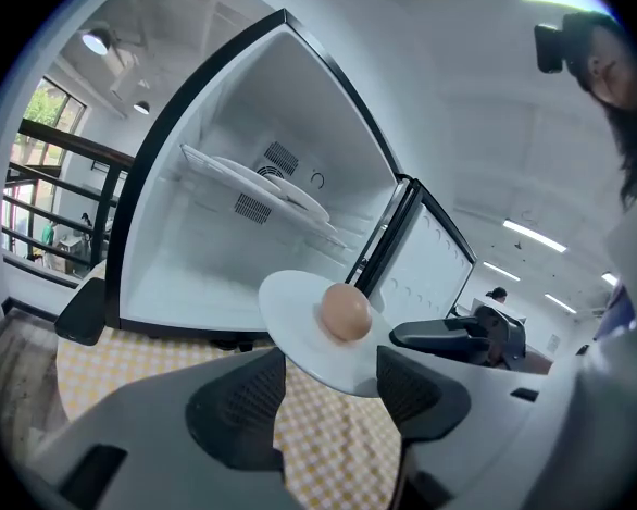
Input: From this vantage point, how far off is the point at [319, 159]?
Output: 42.6 centimetres.
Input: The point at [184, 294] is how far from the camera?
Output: 24.0 centimetres.
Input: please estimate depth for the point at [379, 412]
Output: 23.6 centimetres.
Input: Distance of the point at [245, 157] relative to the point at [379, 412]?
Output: 62.0 centimetres.
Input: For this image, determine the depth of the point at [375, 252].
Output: 34.9 centimetres.
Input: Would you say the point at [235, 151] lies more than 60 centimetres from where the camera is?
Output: No.
